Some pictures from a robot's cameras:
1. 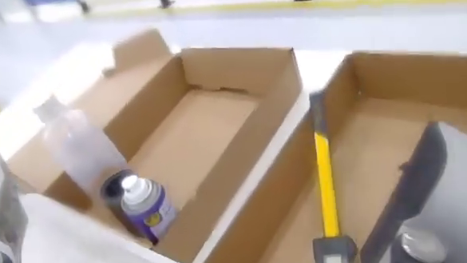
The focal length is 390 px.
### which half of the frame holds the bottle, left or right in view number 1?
left

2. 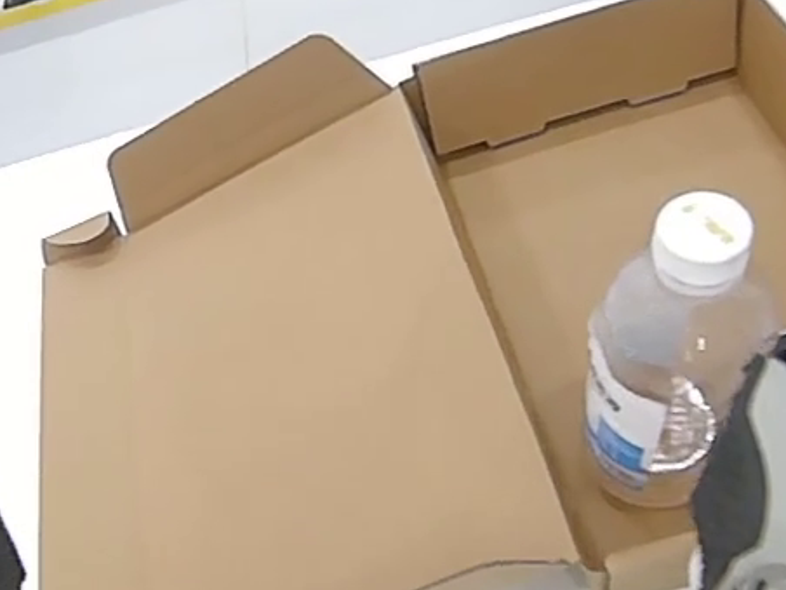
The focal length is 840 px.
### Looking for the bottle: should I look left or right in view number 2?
right

